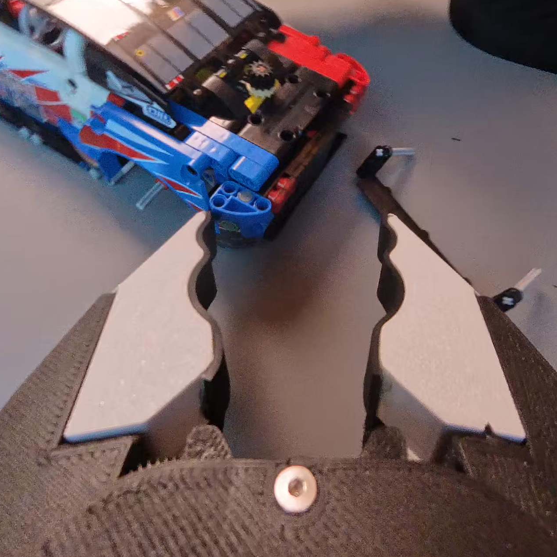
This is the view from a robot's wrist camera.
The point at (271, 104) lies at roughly 15 cm from the camera.
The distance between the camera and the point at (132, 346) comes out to 8 cm.
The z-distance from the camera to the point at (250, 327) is 17 cm.
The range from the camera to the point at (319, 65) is 17 cm.
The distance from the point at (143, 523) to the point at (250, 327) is 12 cm.
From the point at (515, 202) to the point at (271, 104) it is 16 cm.
